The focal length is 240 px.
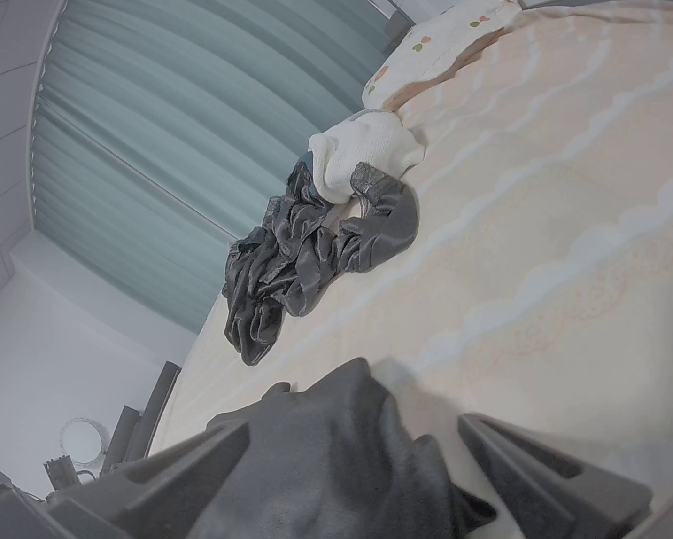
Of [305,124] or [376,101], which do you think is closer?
[376,101]

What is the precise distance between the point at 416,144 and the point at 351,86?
4.231ft

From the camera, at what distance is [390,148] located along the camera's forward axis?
0.291 metres

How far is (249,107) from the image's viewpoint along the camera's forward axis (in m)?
1.315

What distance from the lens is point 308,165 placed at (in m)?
0.379

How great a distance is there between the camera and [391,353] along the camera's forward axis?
14.2cm

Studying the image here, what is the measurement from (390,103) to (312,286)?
1.445 feet

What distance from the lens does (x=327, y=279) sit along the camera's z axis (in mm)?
270

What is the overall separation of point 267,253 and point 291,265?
53 mm

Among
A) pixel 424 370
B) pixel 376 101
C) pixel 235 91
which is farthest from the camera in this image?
pixel 235 91

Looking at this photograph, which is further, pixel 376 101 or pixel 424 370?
pixel 376 101

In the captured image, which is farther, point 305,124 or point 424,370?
point 305,124

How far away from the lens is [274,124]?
1.386 m

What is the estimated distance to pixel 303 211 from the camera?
0.337 meters

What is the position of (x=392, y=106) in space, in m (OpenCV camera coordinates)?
(0.114, -0.347, 0.466)

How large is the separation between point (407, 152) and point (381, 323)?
233 millimetres

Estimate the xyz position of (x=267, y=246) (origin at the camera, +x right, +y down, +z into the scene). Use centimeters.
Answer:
(-10.0, -3.5, 35.3)

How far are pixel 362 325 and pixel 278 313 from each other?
0.179 meters

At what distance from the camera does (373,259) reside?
0.216 m

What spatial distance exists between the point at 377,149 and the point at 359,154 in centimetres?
2.4

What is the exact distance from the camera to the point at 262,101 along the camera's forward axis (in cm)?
129.4

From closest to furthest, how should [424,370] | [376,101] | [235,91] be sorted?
[424,370]
[376,101]
[235,91]

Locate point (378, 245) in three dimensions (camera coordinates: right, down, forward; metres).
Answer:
(0.037, -0.022, 0.212)
